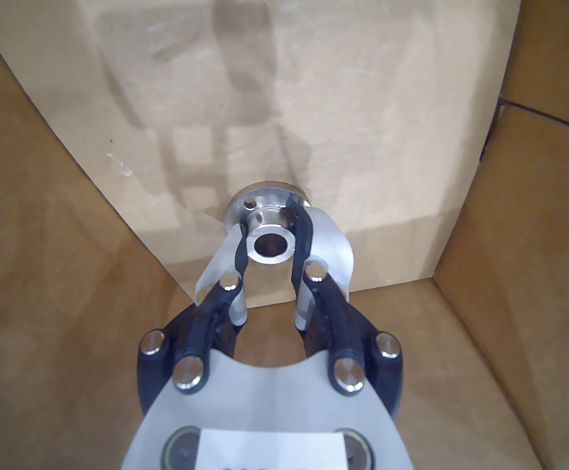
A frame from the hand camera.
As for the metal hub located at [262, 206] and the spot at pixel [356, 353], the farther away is the metal hub located at [262, 206].
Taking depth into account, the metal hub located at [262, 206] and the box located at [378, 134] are 2.7 inches apart.
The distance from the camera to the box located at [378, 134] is 3.9 inches.
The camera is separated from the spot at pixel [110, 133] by 3.7 inches.
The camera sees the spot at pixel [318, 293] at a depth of 3.3 inches.
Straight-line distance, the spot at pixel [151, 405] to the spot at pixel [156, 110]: 4.2 inches.
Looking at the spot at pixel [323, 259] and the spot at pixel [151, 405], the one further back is the spot at pixel [323, 259].
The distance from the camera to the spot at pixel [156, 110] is 3.5 inches.
